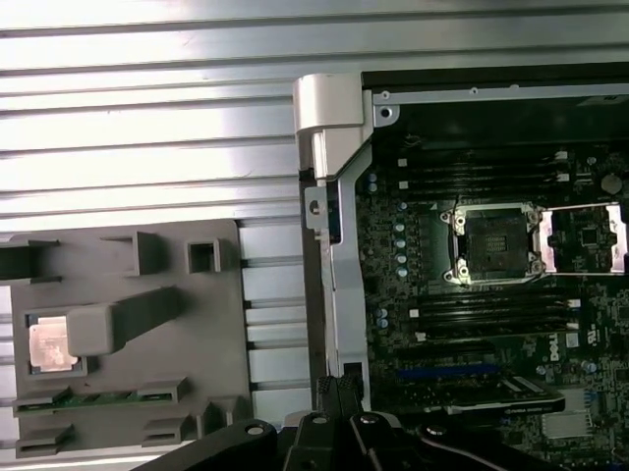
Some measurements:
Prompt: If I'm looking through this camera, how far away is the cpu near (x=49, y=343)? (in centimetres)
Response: 35.0 centimetres.

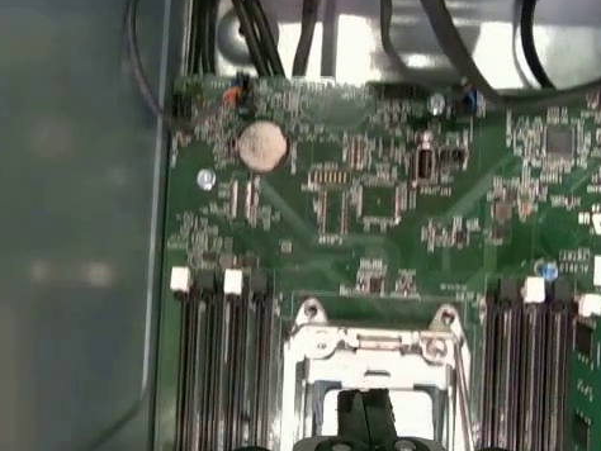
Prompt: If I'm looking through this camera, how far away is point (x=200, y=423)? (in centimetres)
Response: 21.0 centimetres.

